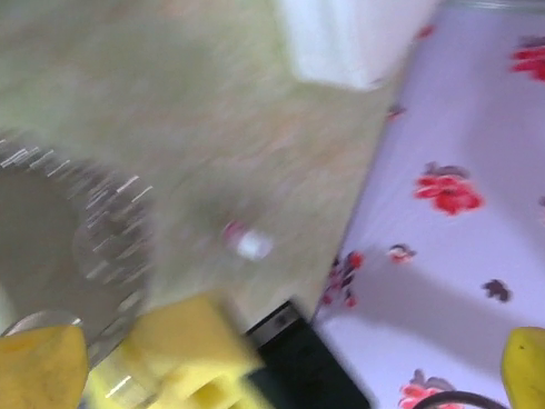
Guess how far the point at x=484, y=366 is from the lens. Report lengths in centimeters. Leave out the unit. 69.0
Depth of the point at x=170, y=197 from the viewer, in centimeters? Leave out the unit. 41.0
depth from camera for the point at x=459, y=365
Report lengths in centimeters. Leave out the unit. 70.8
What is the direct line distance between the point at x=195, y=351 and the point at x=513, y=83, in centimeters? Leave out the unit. 79.6
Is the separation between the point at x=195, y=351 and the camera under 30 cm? yes
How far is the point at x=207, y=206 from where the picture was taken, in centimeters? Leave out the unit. 45.8
